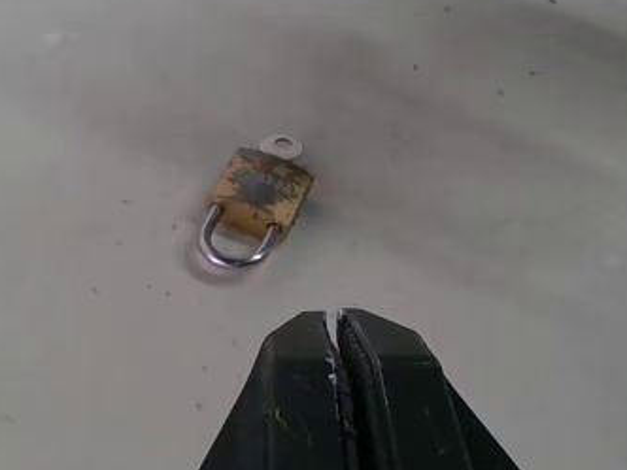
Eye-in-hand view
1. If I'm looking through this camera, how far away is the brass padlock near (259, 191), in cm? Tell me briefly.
Seen from the camera, the brass padlock near (259, 191) lies at a depth of 19.6 cm.
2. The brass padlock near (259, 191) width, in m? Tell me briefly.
The span of the brass padlock near (259, 191) from edge to edge is 0.021 m.
